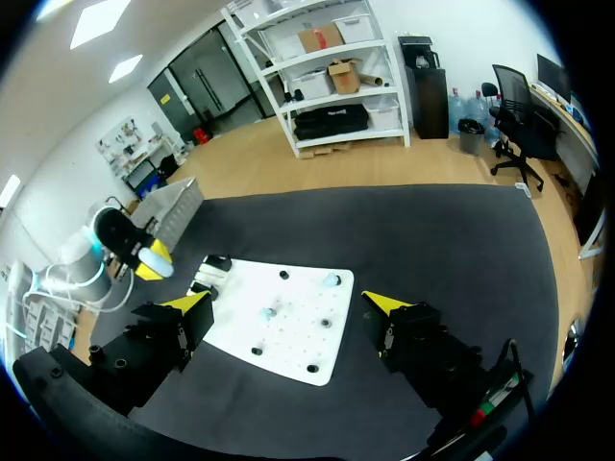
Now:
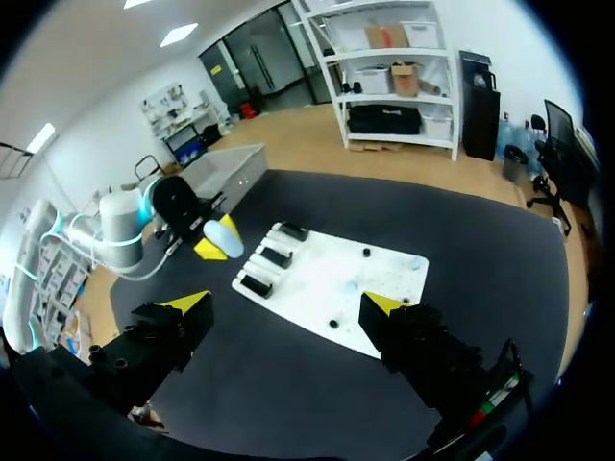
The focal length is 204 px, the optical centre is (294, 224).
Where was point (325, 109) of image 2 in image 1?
[273, 122]
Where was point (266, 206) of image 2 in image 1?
[200, 239]
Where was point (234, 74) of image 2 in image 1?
[183, 100]
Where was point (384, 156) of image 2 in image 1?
[335, 158]
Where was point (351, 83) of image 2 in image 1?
[292, 91]
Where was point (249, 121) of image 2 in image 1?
[203, 146]
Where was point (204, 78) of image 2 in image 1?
[155, 109]
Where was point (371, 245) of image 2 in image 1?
[290, 265]
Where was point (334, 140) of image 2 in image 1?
[285, 151]
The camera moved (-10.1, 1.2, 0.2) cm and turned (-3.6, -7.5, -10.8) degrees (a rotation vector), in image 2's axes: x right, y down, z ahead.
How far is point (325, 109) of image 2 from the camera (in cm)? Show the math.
Same point in image 1: (273, 122)
Lens distortion: too large to triangulate
Depth: about 304.0 cm
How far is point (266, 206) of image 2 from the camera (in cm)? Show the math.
Same point in image 1: (200, 239)
Lens distortion: too large to triangulate
Depth: about 48.1 cm
